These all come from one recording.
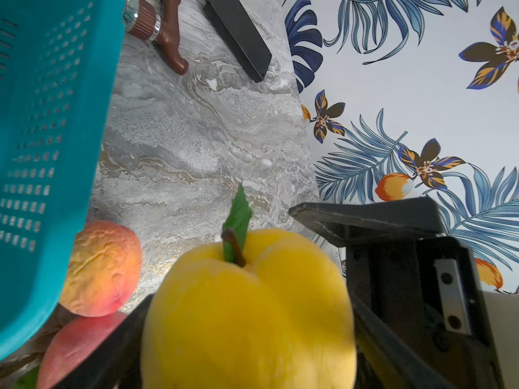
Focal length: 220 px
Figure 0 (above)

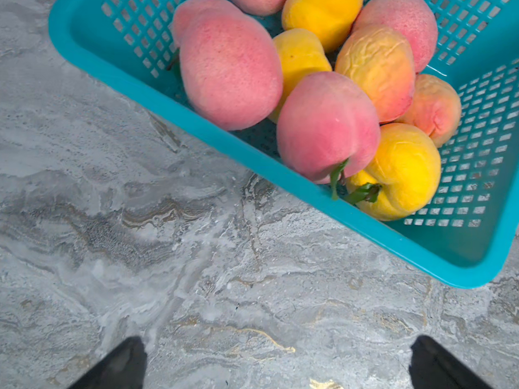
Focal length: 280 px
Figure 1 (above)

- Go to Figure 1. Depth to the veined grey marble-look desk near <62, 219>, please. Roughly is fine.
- About 0.28 m.
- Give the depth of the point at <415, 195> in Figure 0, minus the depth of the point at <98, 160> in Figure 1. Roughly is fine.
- 0.27 m.
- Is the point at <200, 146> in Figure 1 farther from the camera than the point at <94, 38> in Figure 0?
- Yep.
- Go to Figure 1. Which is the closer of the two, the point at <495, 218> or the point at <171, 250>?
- The point at <495, 218>.
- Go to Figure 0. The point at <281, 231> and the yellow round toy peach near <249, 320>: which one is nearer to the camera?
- The yellow round toy peach near <249, 320>.
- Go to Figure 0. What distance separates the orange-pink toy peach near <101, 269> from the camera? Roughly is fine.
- About 0.17 m.
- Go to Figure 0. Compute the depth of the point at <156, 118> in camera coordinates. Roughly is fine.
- About 0.27 m.
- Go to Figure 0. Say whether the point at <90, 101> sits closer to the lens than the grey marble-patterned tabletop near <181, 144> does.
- Yep.
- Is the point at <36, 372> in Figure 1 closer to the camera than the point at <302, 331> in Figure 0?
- Nope.
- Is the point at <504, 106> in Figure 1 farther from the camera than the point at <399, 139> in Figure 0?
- Nope.
